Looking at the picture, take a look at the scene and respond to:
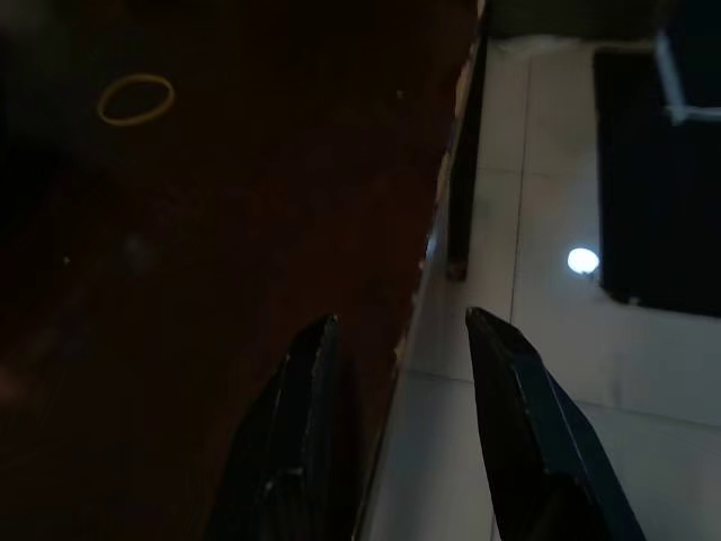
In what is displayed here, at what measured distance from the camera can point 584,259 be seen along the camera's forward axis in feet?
3.03

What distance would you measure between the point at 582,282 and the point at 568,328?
0.340 feet

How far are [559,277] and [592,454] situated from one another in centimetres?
91.3

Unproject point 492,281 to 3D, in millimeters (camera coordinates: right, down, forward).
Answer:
(255, 26, 925)

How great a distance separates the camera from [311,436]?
0.07m

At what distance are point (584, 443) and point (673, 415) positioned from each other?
0.90 metres

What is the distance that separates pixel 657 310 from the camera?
863 millimetres

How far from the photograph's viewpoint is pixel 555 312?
0.88m

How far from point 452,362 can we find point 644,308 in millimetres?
377

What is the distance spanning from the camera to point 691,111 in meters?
1.08

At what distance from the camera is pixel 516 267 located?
93.3cm

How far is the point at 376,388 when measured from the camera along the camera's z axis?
10.5cm

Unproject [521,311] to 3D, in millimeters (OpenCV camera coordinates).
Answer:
(300, 83, 889)

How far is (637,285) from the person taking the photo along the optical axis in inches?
34.92

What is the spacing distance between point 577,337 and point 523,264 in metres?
0.17

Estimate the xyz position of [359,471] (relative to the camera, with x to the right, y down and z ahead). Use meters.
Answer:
(-0.001, 0.042, 0.096)

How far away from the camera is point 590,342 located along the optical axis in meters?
0.85

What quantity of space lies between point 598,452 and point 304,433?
0.146ft
